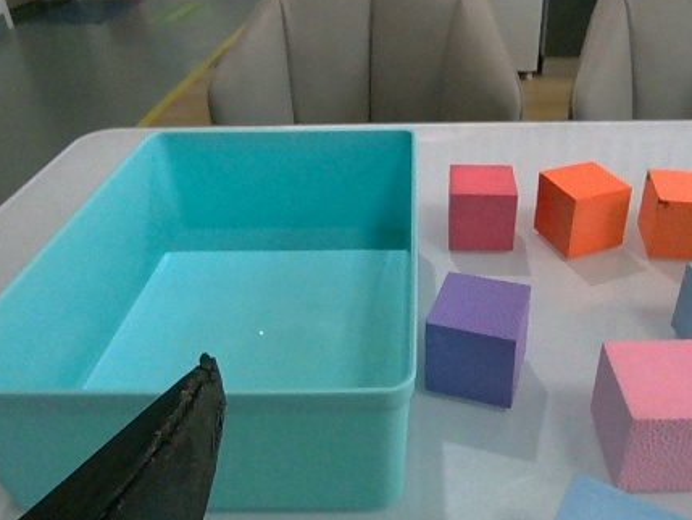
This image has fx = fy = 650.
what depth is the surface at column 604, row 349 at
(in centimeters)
37.3 centimeters, roughly.
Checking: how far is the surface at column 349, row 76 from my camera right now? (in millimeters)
Its depth is about 1003 millimeters.
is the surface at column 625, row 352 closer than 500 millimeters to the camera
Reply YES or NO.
YES.
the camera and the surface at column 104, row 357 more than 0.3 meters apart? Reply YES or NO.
YES.
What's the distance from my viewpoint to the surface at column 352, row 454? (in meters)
Around 0.330 meters.
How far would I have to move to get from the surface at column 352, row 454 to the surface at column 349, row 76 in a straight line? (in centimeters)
~77.5 centimeters
